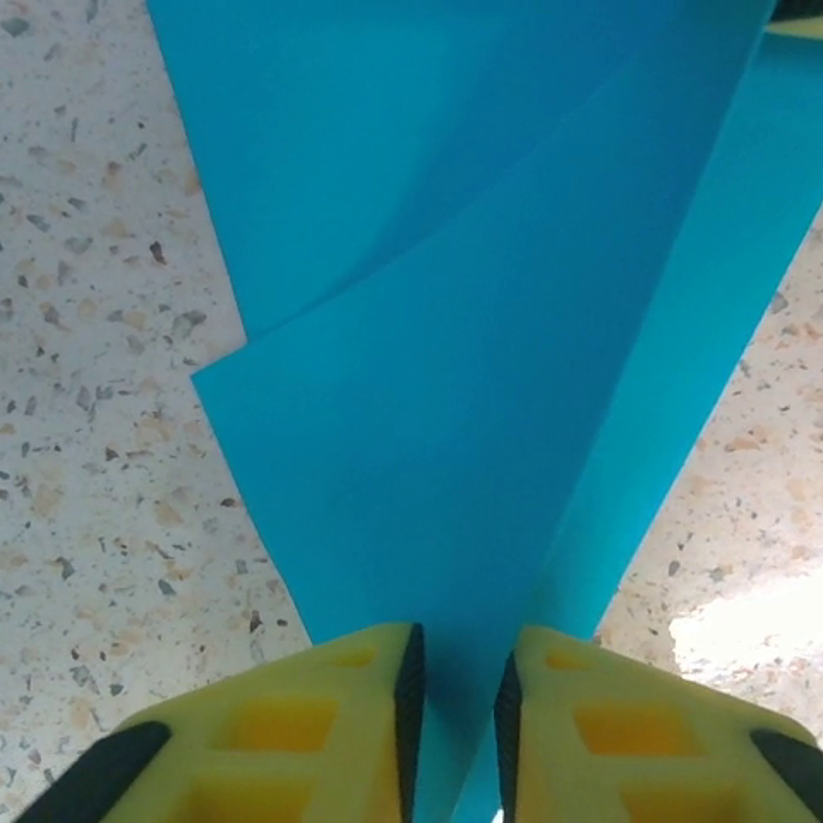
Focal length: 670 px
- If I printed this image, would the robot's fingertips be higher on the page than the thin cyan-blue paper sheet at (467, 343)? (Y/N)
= N
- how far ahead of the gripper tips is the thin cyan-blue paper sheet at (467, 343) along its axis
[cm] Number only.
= 2.6
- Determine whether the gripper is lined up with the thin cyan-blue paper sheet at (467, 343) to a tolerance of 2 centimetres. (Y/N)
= N
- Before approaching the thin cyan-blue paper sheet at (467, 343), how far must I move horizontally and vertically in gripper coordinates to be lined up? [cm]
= 0.1 right, 3.6 up
